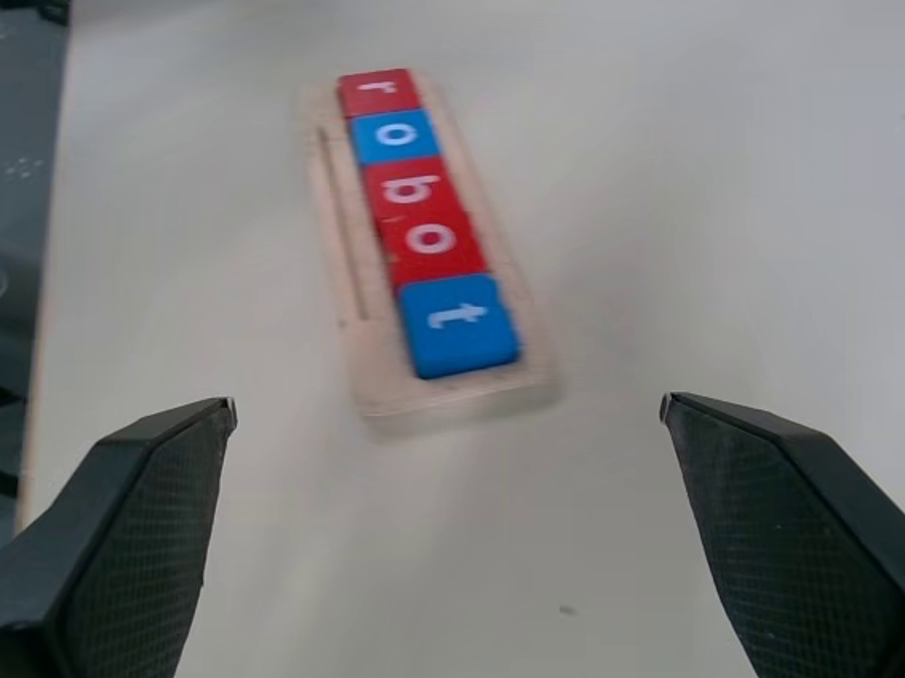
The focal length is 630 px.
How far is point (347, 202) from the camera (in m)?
0.242
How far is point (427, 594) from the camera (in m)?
0.160
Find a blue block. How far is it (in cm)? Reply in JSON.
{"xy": [458, 325], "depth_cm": 19.9}
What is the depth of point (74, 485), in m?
0.068
